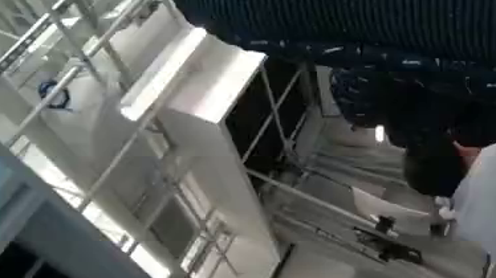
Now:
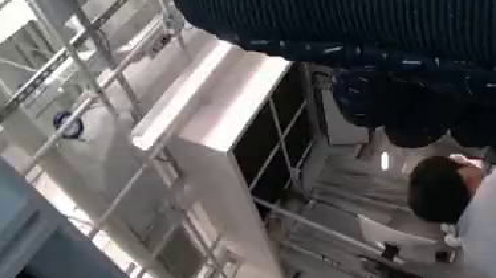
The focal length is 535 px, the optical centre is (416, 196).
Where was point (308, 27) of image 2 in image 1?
on the gripper
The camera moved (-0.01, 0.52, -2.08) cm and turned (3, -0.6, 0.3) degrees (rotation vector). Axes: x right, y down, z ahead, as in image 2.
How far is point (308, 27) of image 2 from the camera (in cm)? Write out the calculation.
Match in image 1: it moves with the camera, so can't triangulate
Depth by eye ≈ 7.9 cm
